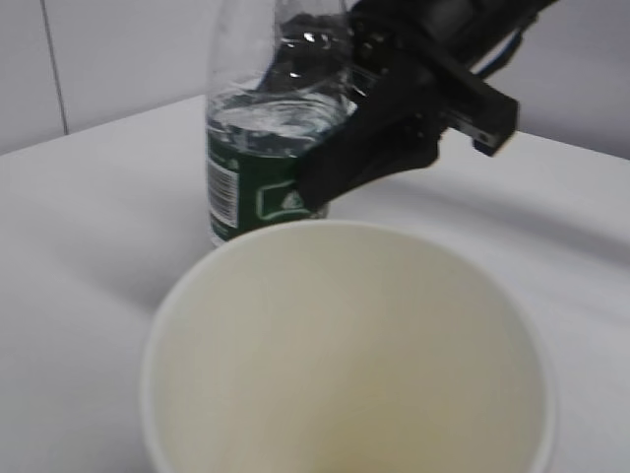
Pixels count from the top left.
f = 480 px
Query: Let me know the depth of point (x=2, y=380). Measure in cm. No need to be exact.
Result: 19
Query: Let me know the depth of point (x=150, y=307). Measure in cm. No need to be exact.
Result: 23
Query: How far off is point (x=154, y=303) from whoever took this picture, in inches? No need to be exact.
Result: 9
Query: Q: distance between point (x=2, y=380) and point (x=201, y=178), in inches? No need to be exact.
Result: 6
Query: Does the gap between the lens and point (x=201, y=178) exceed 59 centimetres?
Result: No
